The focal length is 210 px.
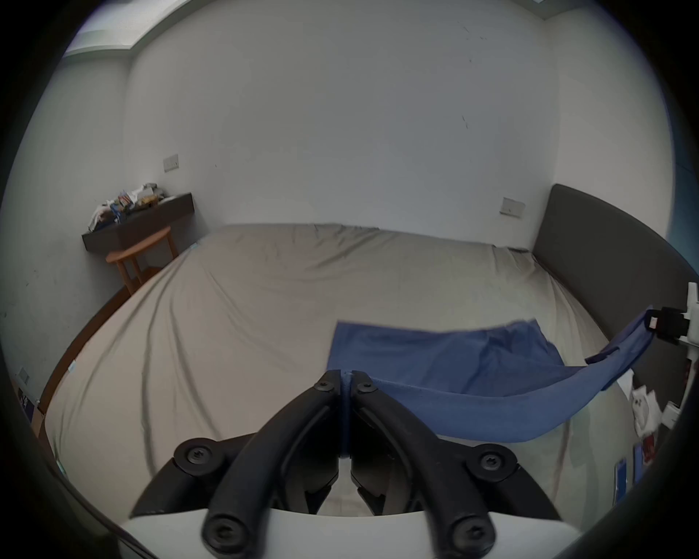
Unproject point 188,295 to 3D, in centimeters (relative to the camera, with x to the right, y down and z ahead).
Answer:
(-53.8, 5.1, 55.8)

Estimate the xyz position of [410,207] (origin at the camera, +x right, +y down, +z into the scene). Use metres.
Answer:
(0.316, -0.381, 1.016)

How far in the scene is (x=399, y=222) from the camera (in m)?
1.067

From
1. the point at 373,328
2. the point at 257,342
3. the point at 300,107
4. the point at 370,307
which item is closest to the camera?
the point at 257,342

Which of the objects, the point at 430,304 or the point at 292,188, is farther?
the point at 292,188

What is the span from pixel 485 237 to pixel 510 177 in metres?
0.389

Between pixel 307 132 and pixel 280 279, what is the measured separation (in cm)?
76.2

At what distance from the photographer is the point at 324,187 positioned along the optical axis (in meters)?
1.006

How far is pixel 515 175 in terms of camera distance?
2.665ft

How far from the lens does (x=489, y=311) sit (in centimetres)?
55.9

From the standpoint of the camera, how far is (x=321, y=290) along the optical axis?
2.038 ft

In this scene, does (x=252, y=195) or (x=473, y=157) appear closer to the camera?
(x=473, y=157)

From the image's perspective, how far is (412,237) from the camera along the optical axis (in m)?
1.035

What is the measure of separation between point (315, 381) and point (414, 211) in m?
0.955

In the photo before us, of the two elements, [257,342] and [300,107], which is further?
[300,107]

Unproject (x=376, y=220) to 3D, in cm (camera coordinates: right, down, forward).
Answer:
(14.5, -32.3, 107.5)

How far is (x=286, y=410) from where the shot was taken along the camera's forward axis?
0.067 m

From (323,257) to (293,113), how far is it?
772 millimetres

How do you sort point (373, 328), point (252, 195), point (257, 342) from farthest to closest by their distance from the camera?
point (252, 195)
point (373, 328)
point (257, 342)

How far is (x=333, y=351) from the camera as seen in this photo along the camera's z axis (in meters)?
0.437

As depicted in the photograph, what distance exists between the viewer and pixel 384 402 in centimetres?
7.4

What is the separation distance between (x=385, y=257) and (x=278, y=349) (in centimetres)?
55.5

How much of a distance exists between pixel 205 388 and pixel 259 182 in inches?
41.54
